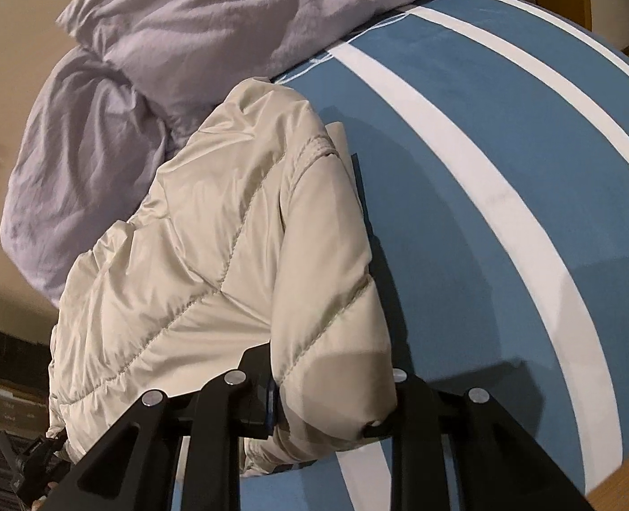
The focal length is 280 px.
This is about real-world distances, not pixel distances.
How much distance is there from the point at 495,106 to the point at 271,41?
268 millimetres

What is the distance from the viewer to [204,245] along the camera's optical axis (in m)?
0.144

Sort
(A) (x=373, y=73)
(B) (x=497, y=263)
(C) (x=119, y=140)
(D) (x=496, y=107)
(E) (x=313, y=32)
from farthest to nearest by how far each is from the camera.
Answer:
(C) (x=119, y=140), (E) (x=313, y=32), (A) (x=373, y=73), (D) (x=496, y=107), (B) (x=497, y=263)

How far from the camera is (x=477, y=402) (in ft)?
0.198

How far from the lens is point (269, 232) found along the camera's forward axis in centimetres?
12.1

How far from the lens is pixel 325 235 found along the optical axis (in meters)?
0.093

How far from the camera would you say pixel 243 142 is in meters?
0.150

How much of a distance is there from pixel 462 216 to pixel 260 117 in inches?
5.29

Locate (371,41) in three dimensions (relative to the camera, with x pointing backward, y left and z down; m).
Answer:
(-0.249, -0.067, -0.254)

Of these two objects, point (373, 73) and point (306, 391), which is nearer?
point (306, 391)

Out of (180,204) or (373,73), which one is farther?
(373,73)

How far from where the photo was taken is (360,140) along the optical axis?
0.202 meters

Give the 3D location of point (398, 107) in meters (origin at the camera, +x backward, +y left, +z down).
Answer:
(-0.194, -0.068, -0.120)

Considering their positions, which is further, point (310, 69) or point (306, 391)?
point (310, 69)

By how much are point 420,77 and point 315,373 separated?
0.244 metres

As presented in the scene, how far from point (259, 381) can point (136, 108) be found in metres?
0.426

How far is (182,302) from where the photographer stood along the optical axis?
0.487ft

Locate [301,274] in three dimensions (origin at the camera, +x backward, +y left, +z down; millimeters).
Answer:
(-91, 4, 6)

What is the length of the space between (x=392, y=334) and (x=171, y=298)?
0.132m

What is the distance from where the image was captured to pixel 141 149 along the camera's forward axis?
0.359 m

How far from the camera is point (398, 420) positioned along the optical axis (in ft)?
0.206

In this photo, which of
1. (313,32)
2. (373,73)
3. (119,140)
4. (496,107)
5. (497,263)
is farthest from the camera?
(119,140)

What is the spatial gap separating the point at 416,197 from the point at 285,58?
0.268 meters
